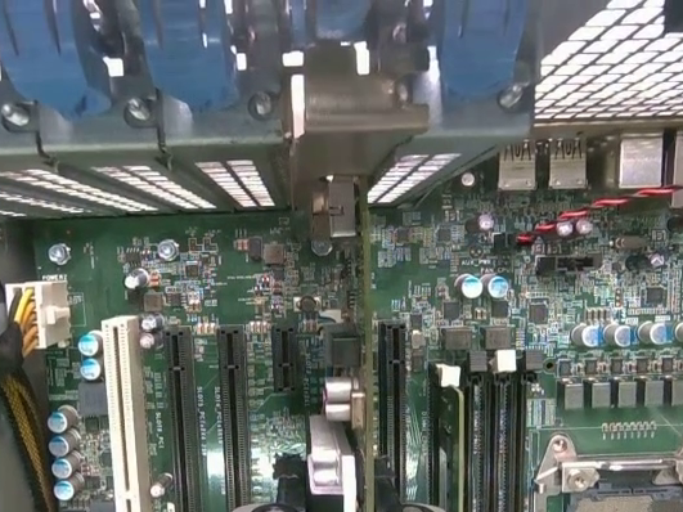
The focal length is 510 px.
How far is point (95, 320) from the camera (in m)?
0.195
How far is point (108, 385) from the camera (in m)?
0.185
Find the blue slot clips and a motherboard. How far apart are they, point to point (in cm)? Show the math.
Blue slot clips: pixel (175, 52), depth ≈ 6.9 cm
Motherboard: pixel (516, 335), depth ≈ 19.7 cm
Difference in the image plane ≈ 10.9 cm
Depth difference = 19.7 - 6.9 = 12.8 cm
Distance = √(difference in the image plane² + depth difference²) = √(10.9² + 12.8²) = 16.8 cm
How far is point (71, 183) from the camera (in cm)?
11.4
